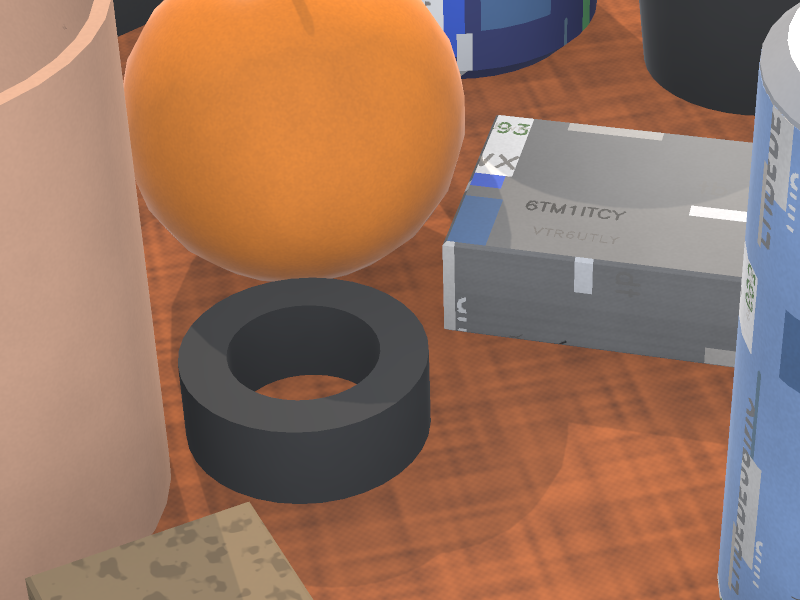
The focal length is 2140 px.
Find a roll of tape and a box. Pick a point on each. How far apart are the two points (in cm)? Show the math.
Roll of tape: pixel (313, 432), depth ≈ 42.4 cm
Box: pixel (601, 240), depth ≈ 46.5 cm
Offset across the image ≈ 7.2 cm
Depth offset = 46.5 - 42.4 = 4.1 cm
Straight-line distance = √(offset across the image² + depth offset²) = √(7.2² + 4.1²) = 8.3 cm
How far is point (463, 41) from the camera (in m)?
0.56
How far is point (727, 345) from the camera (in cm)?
46.3
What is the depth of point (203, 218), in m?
0.46
